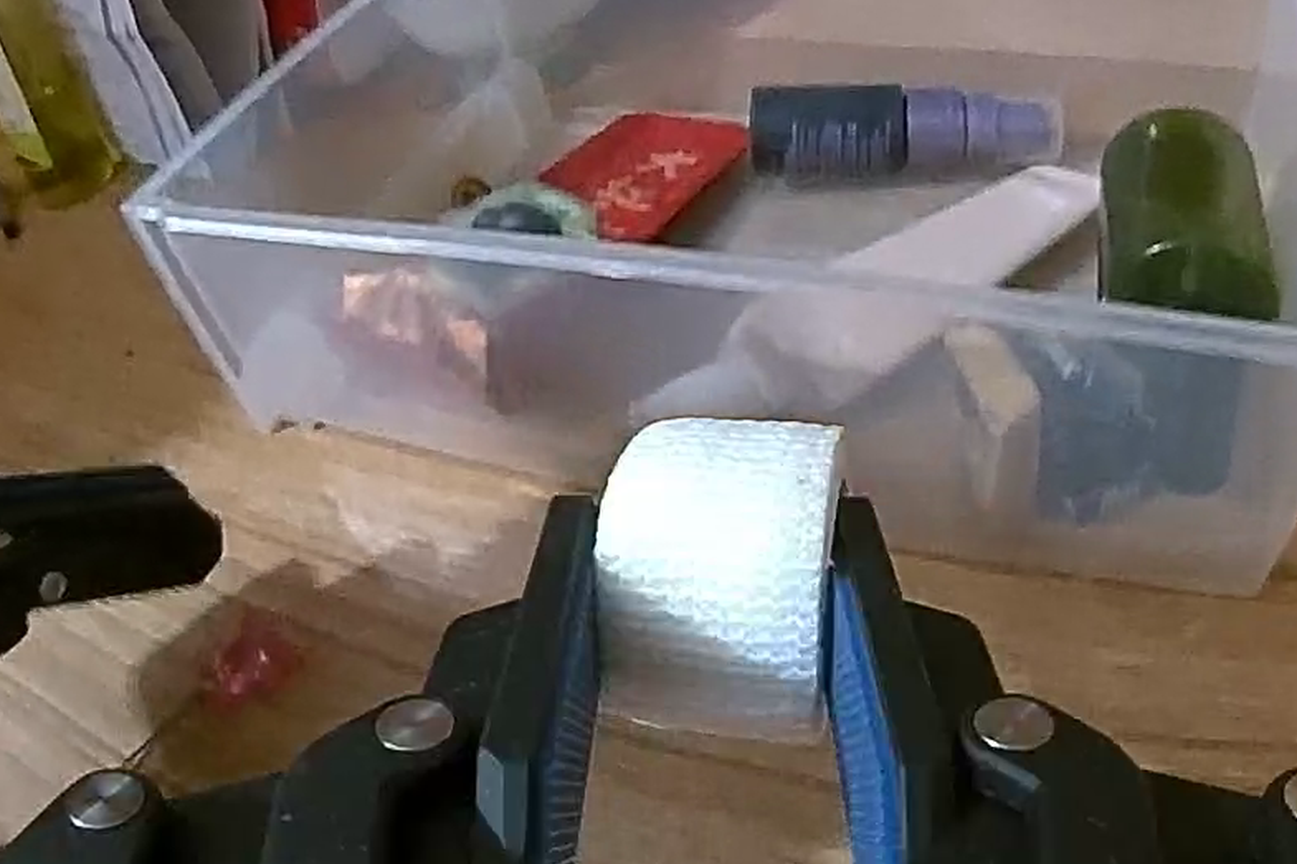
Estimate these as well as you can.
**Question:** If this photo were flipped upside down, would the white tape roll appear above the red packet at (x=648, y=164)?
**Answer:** yes

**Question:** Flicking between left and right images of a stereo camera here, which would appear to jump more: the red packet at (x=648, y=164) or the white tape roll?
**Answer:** the white tape roll

